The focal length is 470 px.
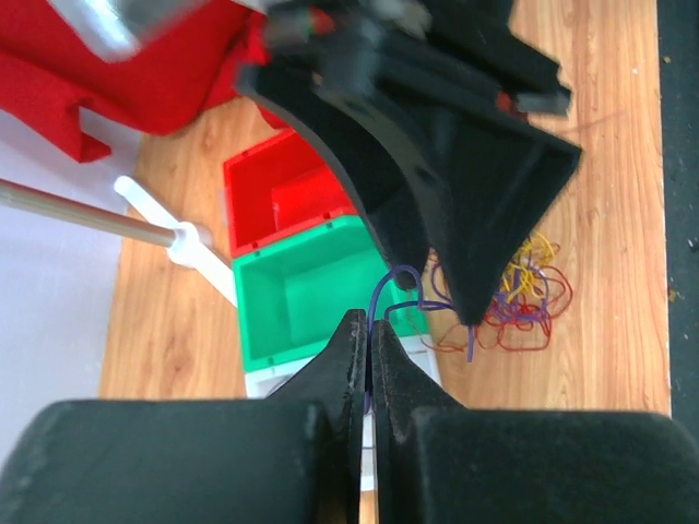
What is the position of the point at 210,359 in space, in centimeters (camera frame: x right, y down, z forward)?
(-17.4, 12.3, 60.0)

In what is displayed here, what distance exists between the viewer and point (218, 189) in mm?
652

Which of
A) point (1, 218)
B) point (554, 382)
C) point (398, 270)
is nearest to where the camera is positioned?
point (398, 270)

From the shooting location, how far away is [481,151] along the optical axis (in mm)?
153

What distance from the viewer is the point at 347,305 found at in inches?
20.38

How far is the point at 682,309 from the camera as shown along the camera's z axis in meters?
0.378

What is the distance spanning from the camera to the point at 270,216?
57.1 centimetres

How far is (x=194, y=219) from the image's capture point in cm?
66.2

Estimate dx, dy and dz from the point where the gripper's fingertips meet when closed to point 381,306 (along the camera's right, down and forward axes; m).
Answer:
(0.028, 0.026, 0.345)

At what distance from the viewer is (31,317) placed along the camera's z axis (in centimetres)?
61.9

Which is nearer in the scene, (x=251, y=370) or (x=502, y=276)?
(x=502, y=276)

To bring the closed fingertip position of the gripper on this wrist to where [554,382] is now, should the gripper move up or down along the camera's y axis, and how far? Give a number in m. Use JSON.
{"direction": "down", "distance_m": 0.086}

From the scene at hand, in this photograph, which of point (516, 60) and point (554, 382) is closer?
point (516, 60)

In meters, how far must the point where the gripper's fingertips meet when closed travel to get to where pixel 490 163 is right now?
0.068

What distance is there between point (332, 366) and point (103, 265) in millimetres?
705

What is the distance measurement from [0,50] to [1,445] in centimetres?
45.3

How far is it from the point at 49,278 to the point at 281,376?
0.392m

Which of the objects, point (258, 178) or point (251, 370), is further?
point (258, 178)

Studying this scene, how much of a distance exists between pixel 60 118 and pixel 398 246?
1.646ft

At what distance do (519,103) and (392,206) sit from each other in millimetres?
65

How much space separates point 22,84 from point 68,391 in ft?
1.297

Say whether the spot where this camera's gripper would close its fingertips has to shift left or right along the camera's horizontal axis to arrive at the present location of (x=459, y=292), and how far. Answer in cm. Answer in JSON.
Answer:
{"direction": "right", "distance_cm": 3.5}

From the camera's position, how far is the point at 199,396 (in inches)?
23.46

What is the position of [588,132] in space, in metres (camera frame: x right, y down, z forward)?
(0.225, -0.122, 0.432)

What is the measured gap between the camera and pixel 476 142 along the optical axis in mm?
150

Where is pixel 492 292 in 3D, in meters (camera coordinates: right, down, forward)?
(0.057, 0.012, 0.185)

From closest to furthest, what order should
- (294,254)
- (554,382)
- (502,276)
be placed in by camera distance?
1. (502,276)
2. (554,382)
3. (294,254)
